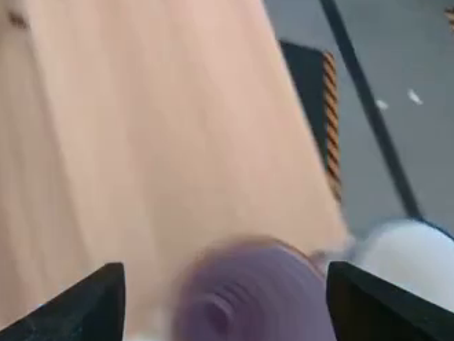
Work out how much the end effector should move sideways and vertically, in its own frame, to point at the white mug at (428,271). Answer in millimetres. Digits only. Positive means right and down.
114, 61
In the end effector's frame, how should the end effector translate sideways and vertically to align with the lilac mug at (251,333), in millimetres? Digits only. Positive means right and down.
24, 106
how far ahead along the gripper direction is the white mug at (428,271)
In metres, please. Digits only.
0.111
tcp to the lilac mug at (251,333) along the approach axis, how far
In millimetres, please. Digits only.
119
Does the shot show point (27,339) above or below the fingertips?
below
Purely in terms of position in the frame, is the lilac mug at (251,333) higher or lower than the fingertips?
lower
